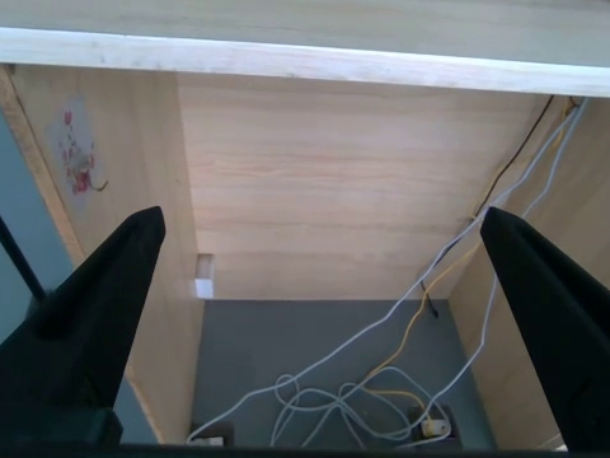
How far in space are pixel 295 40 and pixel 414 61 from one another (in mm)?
56

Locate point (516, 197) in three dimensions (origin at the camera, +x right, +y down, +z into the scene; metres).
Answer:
(0.487, -0.071, 1.002)

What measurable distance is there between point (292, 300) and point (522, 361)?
23.96 inches

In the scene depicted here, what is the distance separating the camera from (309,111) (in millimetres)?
823

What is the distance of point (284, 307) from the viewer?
1.253 metres

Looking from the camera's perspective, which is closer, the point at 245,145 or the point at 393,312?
the point at 245,145

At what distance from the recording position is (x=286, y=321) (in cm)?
122.5

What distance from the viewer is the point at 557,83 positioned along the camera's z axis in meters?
0.214

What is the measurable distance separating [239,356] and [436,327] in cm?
57.3

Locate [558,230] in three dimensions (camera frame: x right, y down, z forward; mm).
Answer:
(516, 4, 887)

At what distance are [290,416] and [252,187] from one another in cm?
57.7

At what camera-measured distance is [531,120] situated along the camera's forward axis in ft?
2.912

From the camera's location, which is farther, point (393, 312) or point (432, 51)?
point (393, 312)

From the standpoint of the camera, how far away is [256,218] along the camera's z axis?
39.79 inches

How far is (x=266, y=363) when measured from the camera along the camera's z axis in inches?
44.86

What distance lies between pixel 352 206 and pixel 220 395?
1.883ft

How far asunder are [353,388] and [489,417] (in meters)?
0.361

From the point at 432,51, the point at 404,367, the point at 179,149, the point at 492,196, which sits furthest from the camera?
the point at 404,367

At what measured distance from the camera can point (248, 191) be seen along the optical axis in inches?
37.33

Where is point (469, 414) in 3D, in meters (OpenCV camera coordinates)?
(0.430, 0.484, 1.127)

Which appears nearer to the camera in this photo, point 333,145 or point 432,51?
point 432,51

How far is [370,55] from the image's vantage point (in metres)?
0.199

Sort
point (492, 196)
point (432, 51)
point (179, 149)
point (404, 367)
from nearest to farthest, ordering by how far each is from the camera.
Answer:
point (432, 51) → point (179, 149) → point (492, 196) → point (404, 367)
